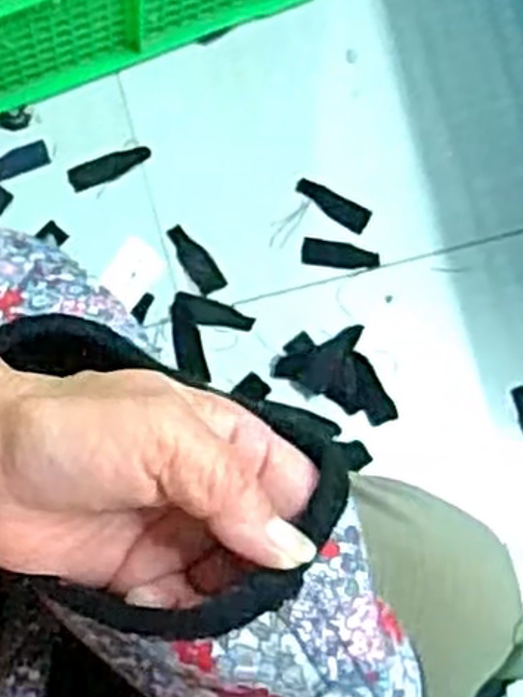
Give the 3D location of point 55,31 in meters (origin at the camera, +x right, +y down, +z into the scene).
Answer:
(-0.179, -0.273, 0.865)

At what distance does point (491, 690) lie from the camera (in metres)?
0.87

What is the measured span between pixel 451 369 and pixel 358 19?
1.167ft

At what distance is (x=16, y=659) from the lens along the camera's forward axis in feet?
1.25

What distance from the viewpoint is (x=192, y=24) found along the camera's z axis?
0.95m

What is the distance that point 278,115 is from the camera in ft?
3.15

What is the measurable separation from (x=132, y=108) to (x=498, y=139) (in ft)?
1.14

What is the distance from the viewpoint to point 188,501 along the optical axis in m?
0.27

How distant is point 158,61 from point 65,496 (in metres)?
0.76

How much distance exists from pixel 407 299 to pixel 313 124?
7.29 inches

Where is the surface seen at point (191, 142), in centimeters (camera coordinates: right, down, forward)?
(-6.7, -19.2, 95.0)

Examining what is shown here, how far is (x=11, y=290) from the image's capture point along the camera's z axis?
375mm

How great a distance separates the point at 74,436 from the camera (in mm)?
263

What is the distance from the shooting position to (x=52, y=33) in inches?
34.07

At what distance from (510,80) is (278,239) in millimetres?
283

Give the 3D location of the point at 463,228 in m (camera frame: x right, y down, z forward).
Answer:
(0.182, -0.110, 0.960)

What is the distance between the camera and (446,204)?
3.164 feet

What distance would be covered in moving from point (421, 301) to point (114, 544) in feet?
2.23
